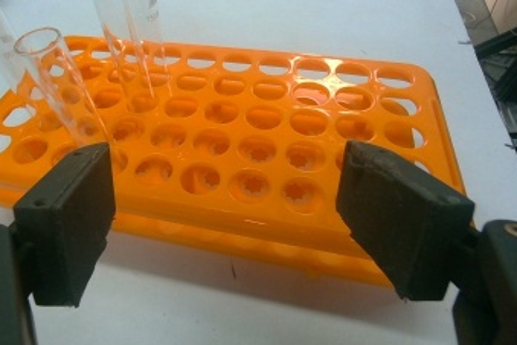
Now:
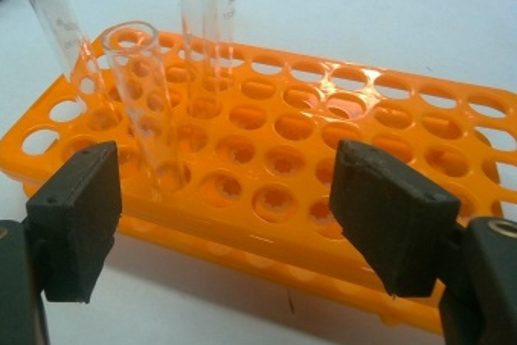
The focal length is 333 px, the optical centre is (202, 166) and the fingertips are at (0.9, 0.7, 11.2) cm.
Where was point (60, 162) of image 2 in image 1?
[17, 162]
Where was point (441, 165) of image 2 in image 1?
[363, 136]
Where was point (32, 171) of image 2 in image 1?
out of view
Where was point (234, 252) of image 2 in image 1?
[188, 230]
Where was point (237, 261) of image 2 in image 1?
[187, 238]
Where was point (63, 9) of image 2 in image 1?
out of view
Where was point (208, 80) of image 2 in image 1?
[143, 78]
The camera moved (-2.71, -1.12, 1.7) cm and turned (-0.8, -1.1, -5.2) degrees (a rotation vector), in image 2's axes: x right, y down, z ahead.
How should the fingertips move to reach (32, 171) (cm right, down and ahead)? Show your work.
Same point in image 1: out of view, so can't triangulate
Estimated depth: about 14.7 cm
Right of the camera = (x - centre x) * depth / focal length = (32 - 202) * 14.7 / 333 = -7.5 cm
Down from the camera = (y - centre y) * depth / focal length = (171 - 166) * 14.7 / 333 = 0.2 cm
From the fingertips = (right, down, depth) - fingertips = (-7.5, 0.2, 14.7) - (0.9, 0.7, 11.2) = (-8.4, -0.5, 3.5) cm
Would closing now pinch that exact spot? no
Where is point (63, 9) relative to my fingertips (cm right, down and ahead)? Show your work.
Same point in image 1: out of view, so can't triangulate
Estimated depth: about 12.8 cm
Right of the camera = (x - centre x) * depth / focal length = (63 - 202) * 12.8 / 333 = -5.3 cm
Down from the camera = (y - centre y) * depth / focal length = (9 - 166) * 12.8 / 333 = -6.0 cm
From the fingertips = (right, down, depth) - fingertips = (-5.3, -6.0, 12.8) - (0.9, 0.7, 11.2) = (-6.2, -6.7, 1.6) cm
Would closing now pinch that exact spot? no
